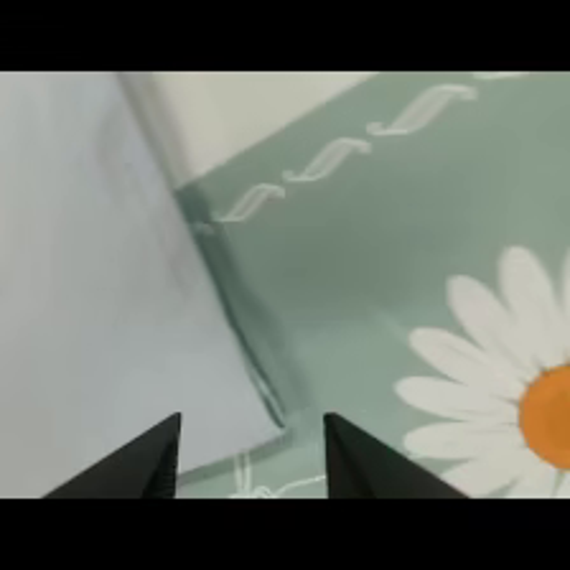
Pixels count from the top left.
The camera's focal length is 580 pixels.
Let me know the depth of the point at [319, 281]. Give it in centimetres. Round it.
22 centimetres
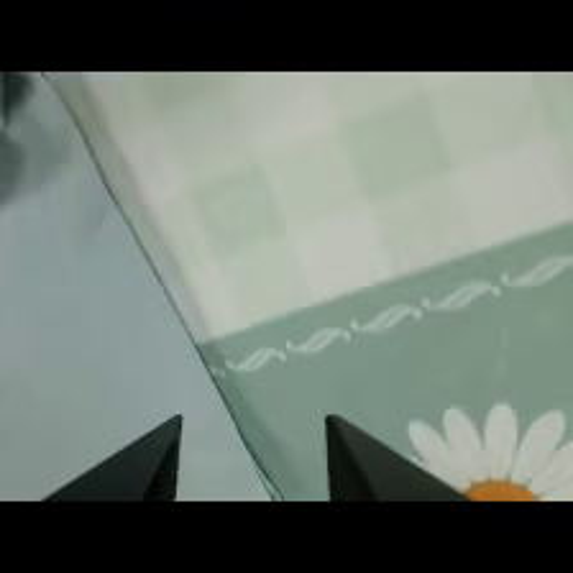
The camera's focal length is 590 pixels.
Let me know the depth of the point at [21, 328]. Give it in centimetres. Round it.
37 centimetres
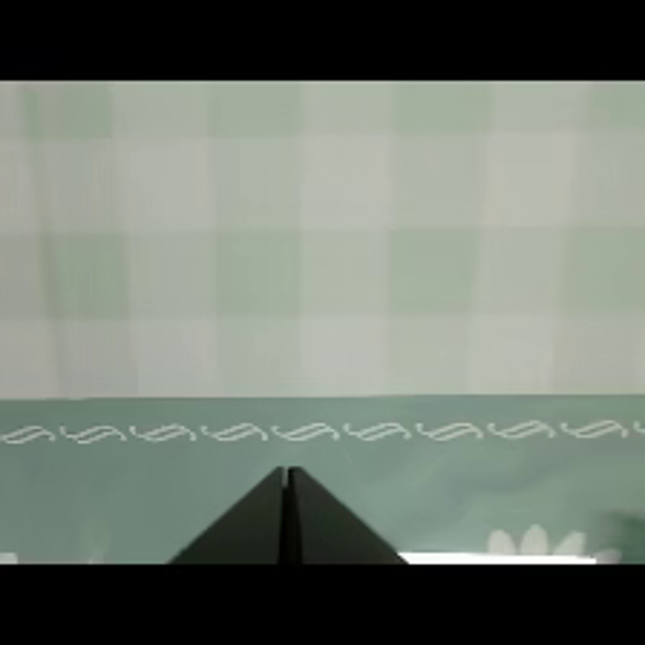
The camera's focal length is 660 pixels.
Let me know the depth of the point at [188, 171]. Give it in centimetres. Round it.
30 centimetres
